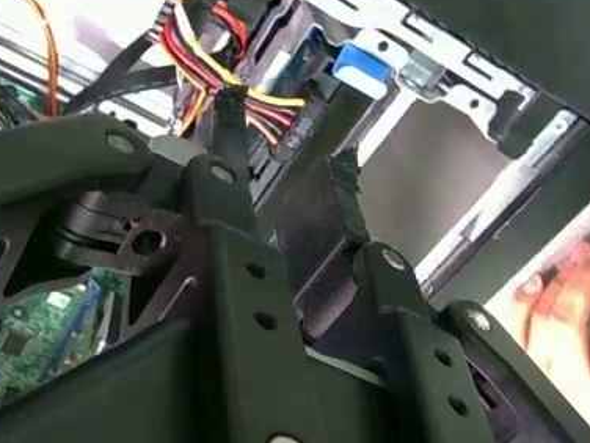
> Need depth of the spot at column 228, row 51 from the camera. Measure in inches. Round it. Leave out the unit.
10
> Which is farther out, the spot at column 575, row 165 or the spot at column 479, row 418?
spot at column 575, row 165
> From the camera, how far is the spot at column 498, row 183 in inches? Round it. Leave out the unit.
8
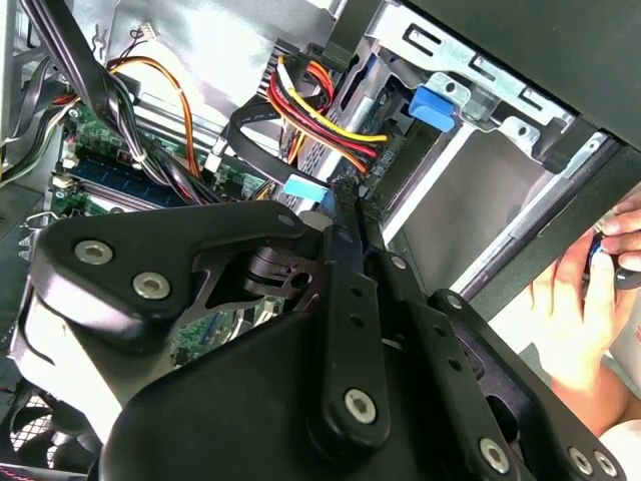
> Need depth of the spot at column 569, row 386 from the camera. Measure in inches. Round it. Leave out the unit.
19
> Which is farther out, the spot at column 456, row 391 or the spot at column 381, row 101?
spot at column 381, row 101
> From the camera, how far is the spot at column 517, row 43 in inches? Round it. Leave out the unit.
5
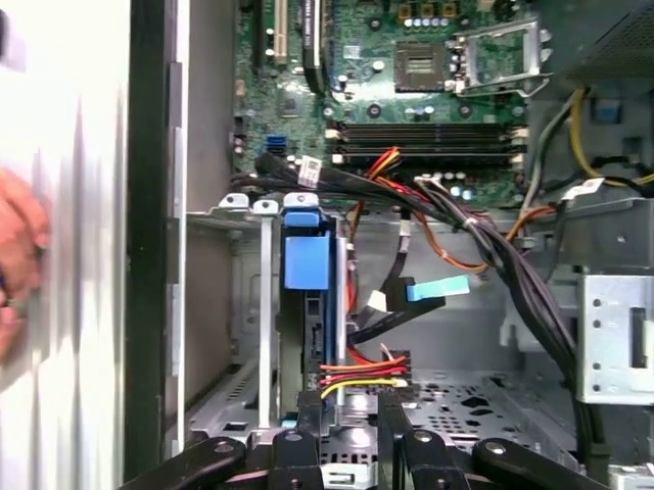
> Need depth of the spot at column 141, row 268 from the camera. Measure in inches. Round it. Leave out the unit.
7
> Which is farther out, the spot at column 622, row 436 or the spot at column 393, row 231?
spot at column 393, row 231
> From the camera, how far is the spot at column 556, row 392 in inches? Round it. Leave out the unit.
11
